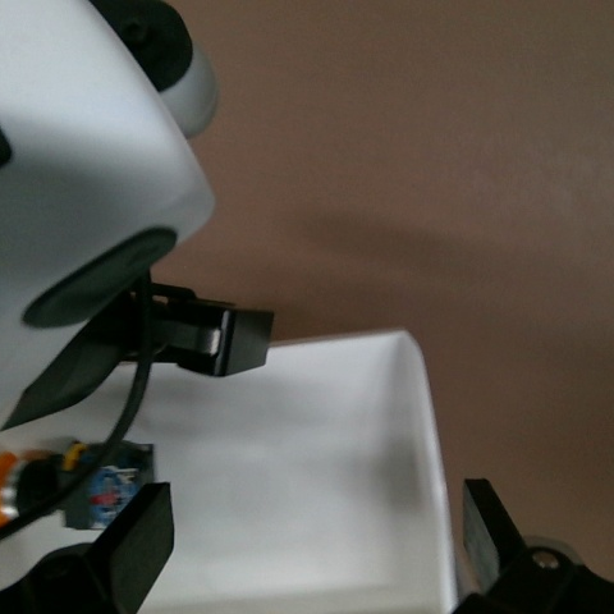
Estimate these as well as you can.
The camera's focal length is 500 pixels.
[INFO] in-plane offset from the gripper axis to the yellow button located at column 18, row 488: 0.154 m left / 0.038 m down.
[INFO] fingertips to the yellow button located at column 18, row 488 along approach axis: 0.077 m.
